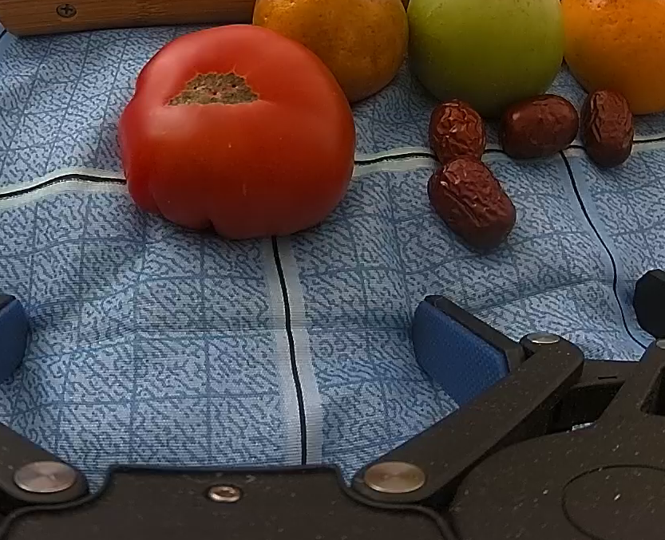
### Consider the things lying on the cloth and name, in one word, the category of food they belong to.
Produce

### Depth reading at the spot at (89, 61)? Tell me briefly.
Looks like 19.2 cm.

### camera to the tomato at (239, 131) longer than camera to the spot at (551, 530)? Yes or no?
yes

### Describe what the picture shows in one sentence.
A robot gripper is in front of a large tomato, four wrinkled dried fruits and some round orange and green fruits on a blue patterned cloth.

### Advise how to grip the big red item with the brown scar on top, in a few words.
Gently, around its sides, without squeezing.

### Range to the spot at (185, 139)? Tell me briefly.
14.1 cm.

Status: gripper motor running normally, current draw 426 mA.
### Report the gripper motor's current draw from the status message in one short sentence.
The gripper motor is drawing 426 mA.

